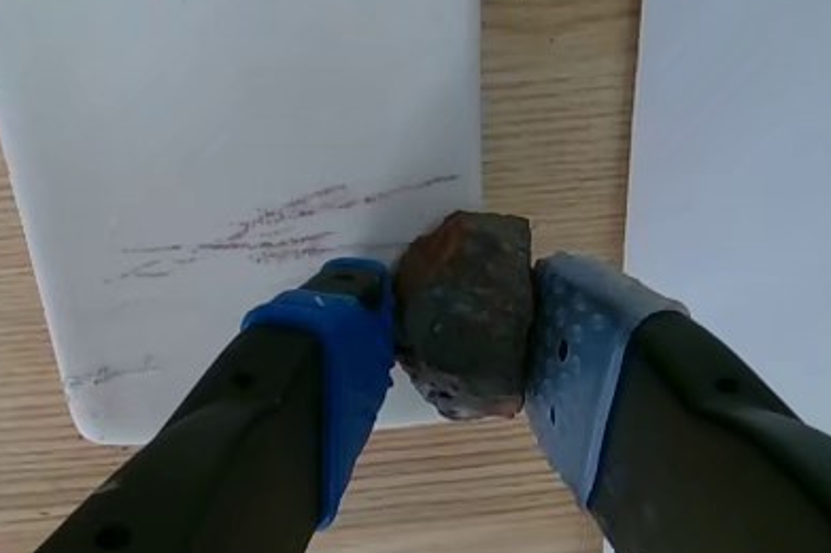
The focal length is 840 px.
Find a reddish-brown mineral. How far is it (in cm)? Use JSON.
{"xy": [468, 294], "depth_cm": 12.3}
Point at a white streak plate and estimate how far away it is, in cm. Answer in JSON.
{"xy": [230, 43], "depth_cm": 9.7}
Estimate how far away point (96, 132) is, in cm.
10.1
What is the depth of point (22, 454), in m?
0.138
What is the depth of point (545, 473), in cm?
14.8
